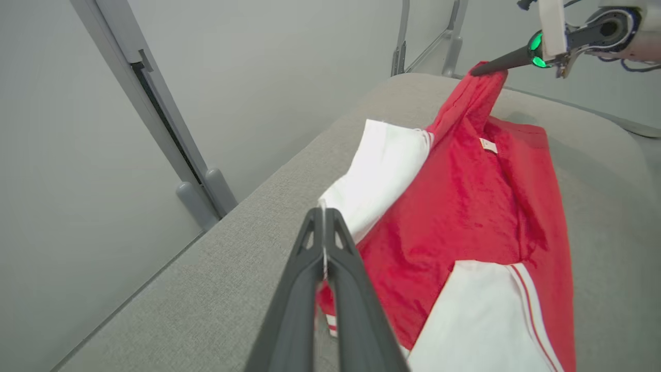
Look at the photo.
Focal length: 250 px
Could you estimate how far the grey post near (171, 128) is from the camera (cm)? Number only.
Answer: 47.4
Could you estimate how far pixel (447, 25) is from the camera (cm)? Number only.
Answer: 157.5
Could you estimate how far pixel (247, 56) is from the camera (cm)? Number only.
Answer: 52.4
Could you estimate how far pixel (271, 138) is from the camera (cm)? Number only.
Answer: 68.9
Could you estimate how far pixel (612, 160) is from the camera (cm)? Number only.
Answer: 36.7
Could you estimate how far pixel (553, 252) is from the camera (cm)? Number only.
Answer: 25.0
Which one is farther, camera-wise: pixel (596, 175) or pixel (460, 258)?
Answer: pixel (596, 175)
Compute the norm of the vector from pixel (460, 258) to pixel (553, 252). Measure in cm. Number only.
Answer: 9.8
